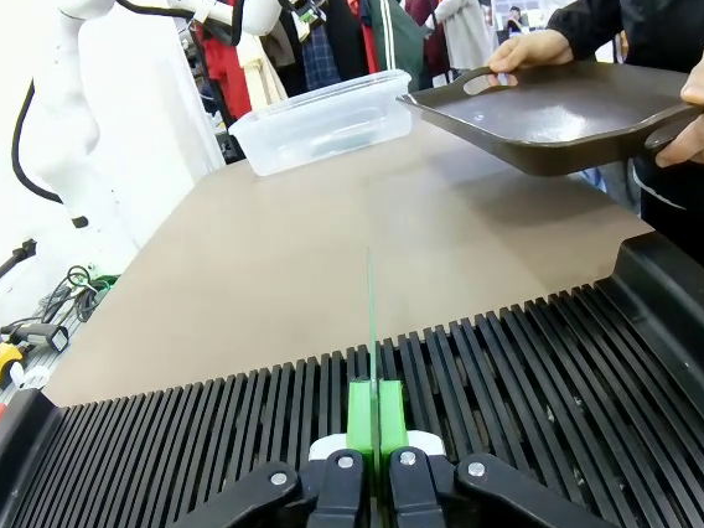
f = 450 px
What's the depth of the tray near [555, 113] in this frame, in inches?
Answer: 15.9 in
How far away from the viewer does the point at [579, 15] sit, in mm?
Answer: 511 mm
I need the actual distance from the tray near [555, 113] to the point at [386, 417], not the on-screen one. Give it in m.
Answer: 0.394 m
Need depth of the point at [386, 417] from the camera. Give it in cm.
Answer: 12.7 cm
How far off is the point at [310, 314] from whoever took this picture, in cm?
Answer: 34.7 cm
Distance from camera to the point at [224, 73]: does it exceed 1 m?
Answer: Yes
